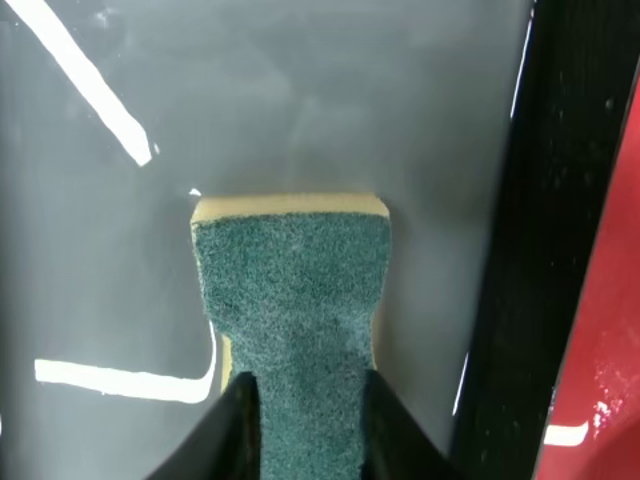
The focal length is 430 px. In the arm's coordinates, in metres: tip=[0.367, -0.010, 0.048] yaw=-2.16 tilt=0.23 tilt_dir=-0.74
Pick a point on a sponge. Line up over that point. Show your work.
Sponge: at (291, 248)
Going straight down, the gripper lands at: (304, 338)
Error right in the image ≈ -0.003 m
Error up in the image ≈ 0.027 m
Image right, in the arm's axes = (cos(yaw), sin(yaw)) = (cos(-2.16), sin(-2.16)) = (-0.556, -0.831)
Image up, in the arm's axes = (-sin(yaw), cos(yaw)) = (0.831, -0.556)
Move = error right × image right + error up × image up = -0.003 × (-0.556, -0.831) + 0.027 × (0.831, -0.556) = (0.024, -0.013) m
Target = tip + move = (0.367, -0.010) + (0.024, -0.013) = (0.391, -0.023) m
Distance to move = √(0.024² + (-0.013)²) = 0.027 m
Lined up already (within 0.02 m)? 0.027 ≥ 0.02, so no
